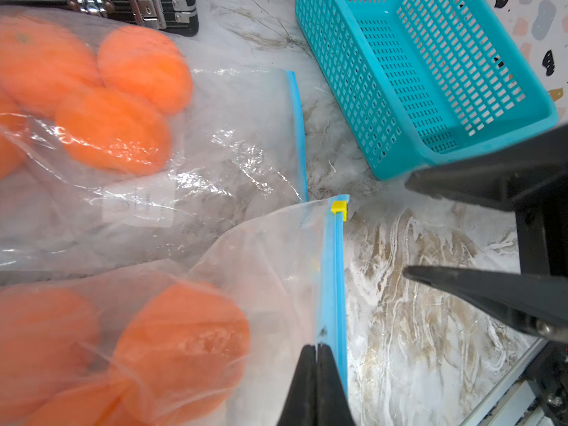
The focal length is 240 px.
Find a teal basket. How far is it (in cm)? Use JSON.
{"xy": [441, 95], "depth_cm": 40.4}
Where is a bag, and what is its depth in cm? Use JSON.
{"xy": [141, 169], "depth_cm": 18.5}
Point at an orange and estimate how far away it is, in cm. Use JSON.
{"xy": [141, 61], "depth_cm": 19.3}
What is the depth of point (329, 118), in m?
0.320
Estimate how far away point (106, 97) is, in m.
0.169
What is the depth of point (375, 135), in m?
0.276
